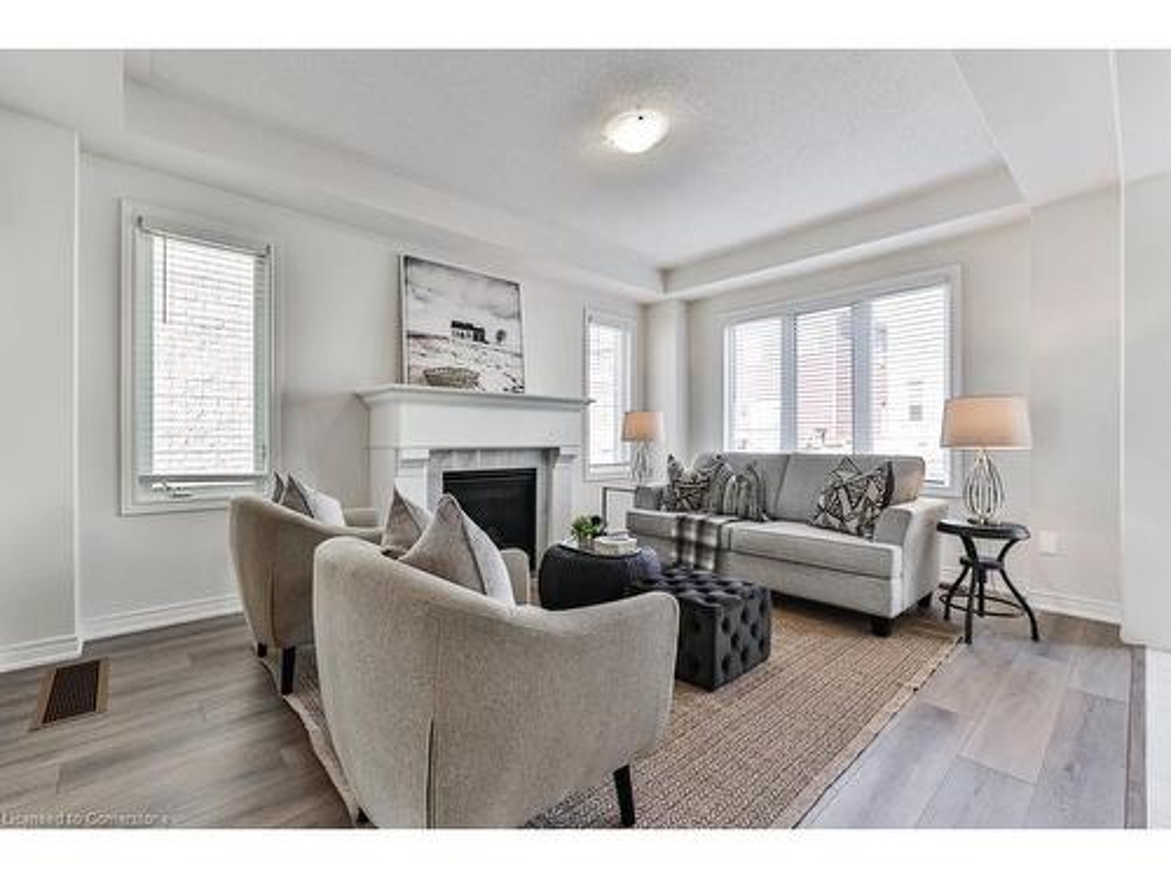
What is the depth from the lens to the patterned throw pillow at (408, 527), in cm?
155.6
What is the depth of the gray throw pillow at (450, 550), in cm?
135.4
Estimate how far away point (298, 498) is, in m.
2.525
